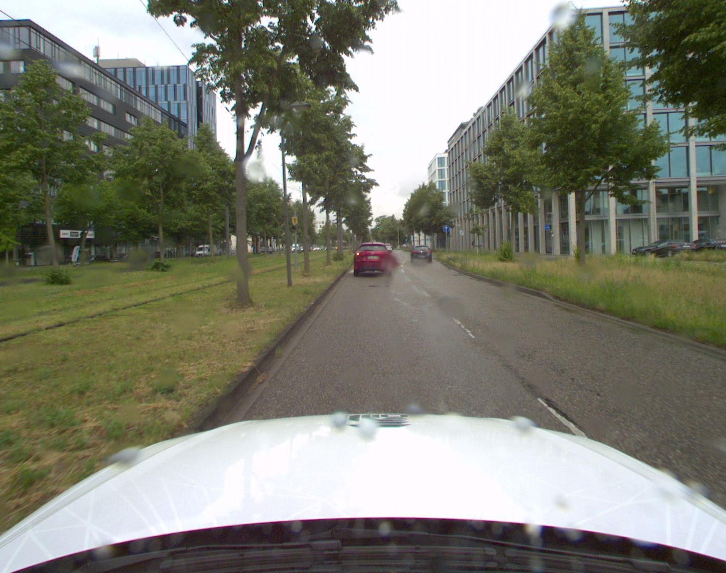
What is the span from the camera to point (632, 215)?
1826 inches

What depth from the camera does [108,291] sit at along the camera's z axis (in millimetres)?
16314

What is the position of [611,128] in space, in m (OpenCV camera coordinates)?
(9.62, -6.05, 17.07)

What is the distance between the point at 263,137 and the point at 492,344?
6458mm

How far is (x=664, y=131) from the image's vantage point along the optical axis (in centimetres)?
1741

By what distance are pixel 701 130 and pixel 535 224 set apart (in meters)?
53.5

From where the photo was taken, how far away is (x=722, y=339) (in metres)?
6.47

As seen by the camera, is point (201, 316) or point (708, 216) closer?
point (201, 316)

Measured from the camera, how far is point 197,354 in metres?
5.79

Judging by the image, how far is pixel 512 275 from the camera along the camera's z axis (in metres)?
16.3

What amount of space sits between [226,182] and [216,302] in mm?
35317

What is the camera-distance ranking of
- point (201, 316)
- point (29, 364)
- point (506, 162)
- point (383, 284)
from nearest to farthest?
point (29, 364)
point (201, 316)
point (383, 284)
point (506, 162)

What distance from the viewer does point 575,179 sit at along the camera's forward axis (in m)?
17.8

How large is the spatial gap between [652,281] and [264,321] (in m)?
11.0

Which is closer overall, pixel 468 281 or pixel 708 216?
pixel 468 281

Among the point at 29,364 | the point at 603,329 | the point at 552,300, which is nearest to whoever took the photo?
the point at 29,364

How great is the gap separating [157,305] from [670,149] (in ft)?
60.0

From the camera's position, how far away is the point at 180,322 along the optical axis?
29.1 feet

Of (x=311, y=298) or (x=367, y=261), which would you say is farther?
(x=367, y=261)

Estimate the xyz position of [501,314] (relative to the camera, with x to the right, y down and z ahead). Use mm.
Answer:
(2944, 566, 9753)

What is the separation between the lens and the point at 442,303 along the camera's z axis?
11815mm

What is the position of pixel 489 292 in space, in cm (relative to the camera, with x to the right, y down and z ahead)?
(400, 14, 1437)

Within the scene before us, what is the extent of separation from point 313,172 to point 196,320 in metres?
9.87
